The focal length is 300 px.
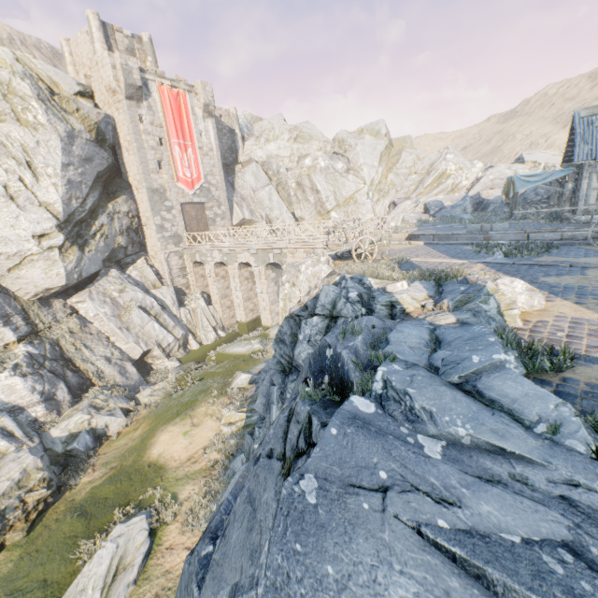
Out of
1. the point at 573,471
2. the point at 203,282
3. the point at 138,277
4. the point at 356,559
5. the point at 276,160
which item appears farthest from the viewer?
the point at 276,160

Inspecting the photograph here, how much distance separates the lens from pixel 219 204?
31.6m

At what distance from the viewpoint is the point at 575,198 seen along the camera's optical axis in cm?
1856

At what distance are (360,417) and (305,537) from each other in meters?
1.41

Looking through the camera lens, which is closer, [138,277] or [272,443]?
[272,443]

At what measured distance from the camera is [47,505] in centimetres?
1272

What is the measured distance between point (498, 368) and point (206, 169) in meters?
31.8

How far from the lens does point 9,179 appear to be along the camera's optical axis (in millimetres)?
18453

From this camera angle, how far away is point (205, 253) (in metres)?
27.2

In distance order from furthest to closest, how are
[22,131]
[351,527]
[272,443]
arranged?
[22,131] → [272,443] → [351,527]

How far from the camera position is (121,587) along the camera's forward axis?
898cm

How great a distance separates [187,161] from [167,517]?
27.3 meters

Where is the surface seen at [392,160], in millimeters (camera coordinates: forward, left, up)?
(39188, -12307, 18185)

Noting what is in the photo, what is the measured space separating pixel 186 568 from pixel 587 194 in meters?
24.8

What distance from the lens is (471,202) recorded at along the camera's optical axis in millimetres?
30828

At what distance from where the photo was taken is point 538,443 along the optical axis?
2.87 meters

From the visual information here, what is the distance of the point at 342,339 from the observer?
5488 millimetres

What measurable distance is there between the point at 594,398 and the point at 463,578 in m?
3.22

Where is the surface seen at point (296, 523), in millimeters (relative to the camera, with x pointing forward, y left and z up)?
(2377, 19, -1786)

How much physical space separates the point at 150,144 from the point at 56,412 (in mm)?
21116

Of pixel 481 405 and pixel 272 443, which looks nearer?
pixel 481 405

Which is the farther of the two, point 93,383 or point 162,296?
point 162,296

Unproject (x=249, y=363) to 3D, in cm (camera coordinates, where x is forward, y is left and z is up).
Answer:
(2009, 330, -430)
